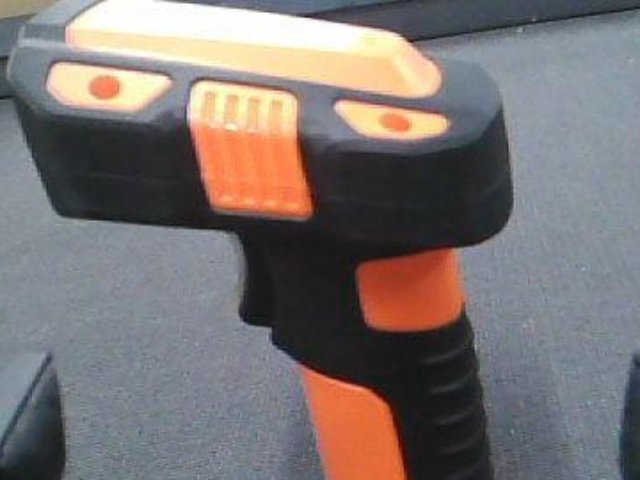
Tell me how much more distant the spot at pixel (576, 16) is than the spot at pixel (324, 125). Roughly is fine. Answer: Roughly 581 mm.
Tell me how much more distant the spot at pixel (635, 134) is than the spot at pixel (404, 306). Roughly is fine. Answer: Roughly 326 mm.
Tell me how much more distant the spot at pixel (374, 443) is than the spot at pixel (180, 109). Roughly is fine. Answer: Roughly 47 mm.
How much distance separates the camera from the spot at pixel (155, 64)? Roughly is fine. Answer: Around 185 mm.
